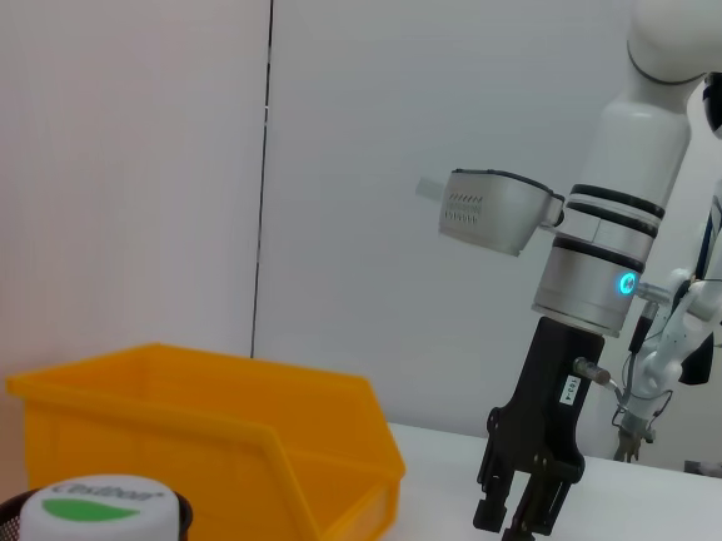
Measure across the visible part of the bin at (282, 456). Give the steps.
Physical size ≈ 23.6 cm
Edges: (27, 448), (396, 508)
Size in the image = sqrt((396 - 27)^2 + (508 - 448)^2) = 374 px
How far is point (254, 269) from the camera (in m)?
0.886
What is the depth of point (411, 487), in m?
0.663
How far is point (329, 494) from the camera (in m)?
0.540
